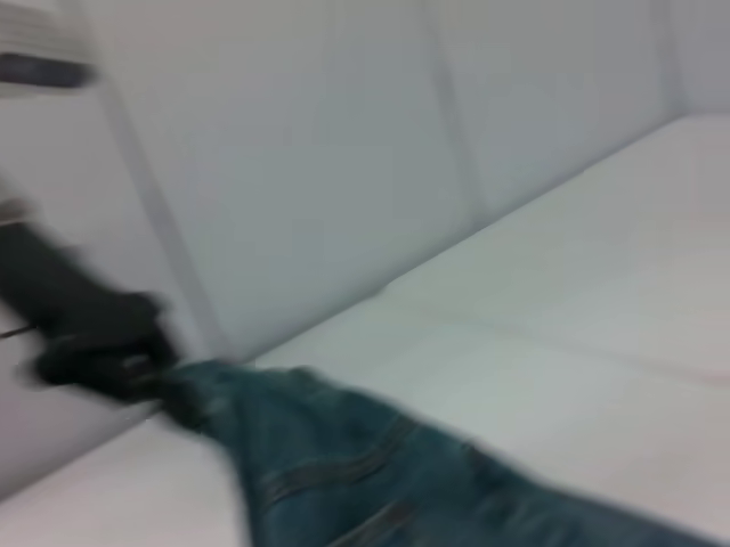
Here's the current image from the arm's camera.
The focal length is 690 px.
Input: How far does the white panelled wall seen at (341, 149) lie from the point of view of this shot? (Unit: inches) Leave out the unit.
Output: 32
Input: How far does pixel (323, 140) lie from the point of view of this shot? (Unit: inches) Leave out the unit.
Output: 31
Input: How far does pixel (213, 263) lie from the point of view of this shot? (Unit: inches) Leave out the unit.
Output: 30
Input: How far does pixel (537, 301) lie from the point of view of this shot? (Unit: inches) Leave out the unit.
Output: 27
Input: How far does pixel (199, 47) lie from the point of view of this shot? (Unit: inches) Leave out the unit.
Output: 28
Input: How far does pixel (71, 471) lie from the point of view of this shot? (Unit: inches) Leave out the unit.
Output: 28
